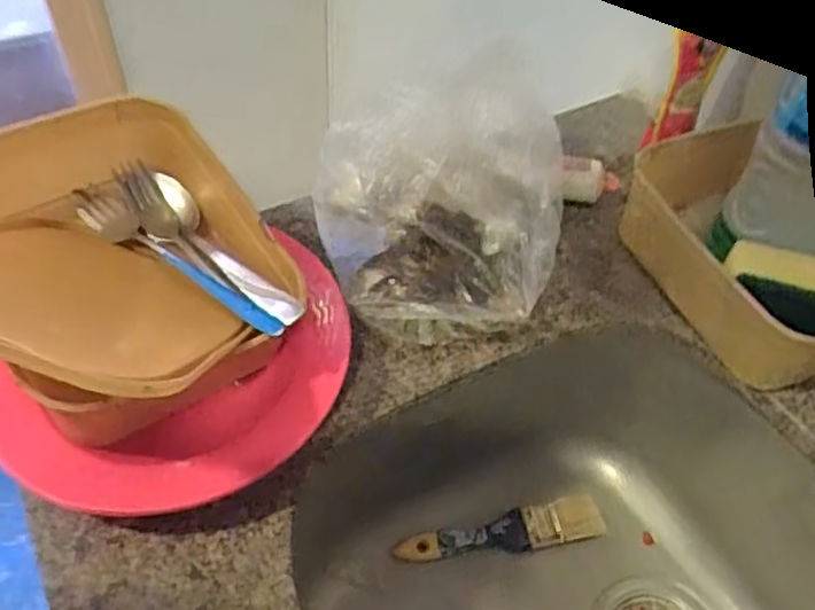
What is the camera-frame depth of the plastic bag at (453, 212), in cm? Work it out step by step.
Opposite edges: (497, 43), (497, 331)
Actual size parallel to the image plane ~ 20.6 cm
Size in the image = 331 - 43 = 288 px
Focal length ~ 730 px
Depth = focal length * actual size / size in the image = 730 * 20.6 / 288 = 52.2 cm
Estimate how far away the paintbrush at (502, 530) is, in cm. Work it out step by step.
Opposite edges: (396, 559), (600, 511)
Actual size parallel to the image plane ~ 18.1 cm
Size in the image = sqrt((600 - 396)**2 + (559 - 511)**2) = 210 px
Depth = focal length * actual size / size in the image = 730 * 18.1 / 210 = 62.9 cm
